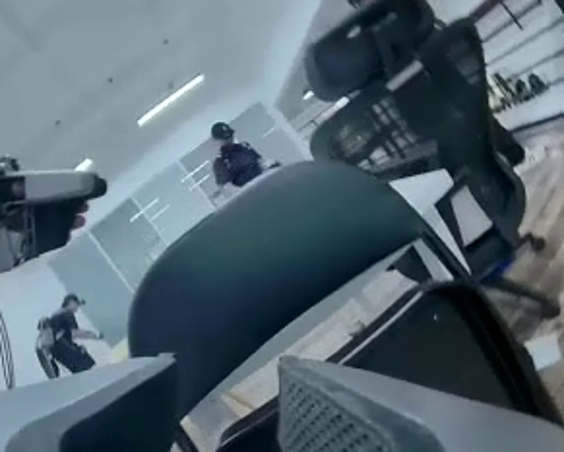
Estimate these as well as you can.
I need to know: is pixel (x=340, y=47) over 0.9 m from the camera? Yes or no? no
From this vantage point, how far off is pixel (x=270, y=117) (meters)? approx. 5.12 m
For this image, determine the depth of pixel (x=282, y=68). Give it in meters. approx. 4.34 m
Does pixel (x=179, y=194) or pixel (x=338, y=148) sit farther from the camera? pixel (x=179, y=194)
